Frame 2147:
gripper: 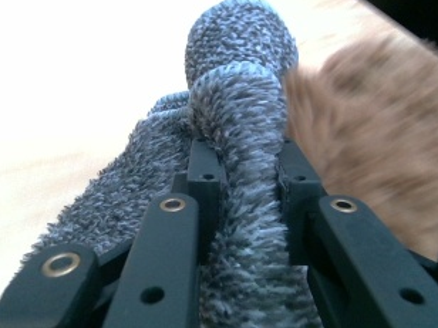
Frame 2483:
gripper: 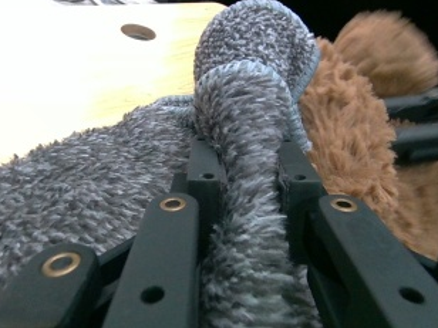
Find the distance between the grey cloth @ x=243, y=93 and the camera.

roughly 10.2 centimeters

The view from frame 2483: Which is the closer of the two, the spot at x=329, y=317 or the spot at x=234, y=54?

the spot at x=329, y=317

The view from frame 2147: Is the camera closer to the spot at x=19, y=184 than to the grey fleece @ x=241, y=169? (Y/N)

N

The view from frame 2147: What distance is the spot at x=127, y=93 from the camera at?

roughly 26.2 centimeters

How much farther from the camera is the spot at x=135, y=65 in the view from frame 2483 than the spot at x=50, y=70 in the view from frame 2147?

11.2 centimeters

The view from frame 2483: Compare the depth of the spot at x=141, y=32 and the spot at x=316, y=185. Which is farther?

the spot at x=141, y=32

